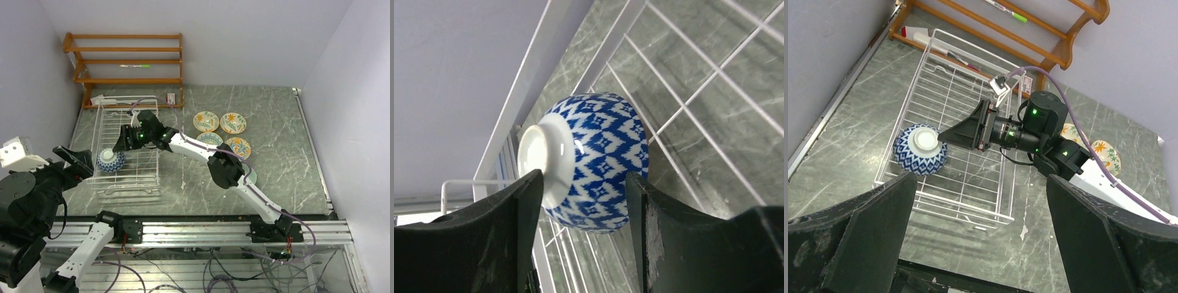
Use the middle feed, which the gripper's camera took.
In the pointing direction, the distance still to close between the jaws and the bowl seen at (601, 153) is 0.4 in.
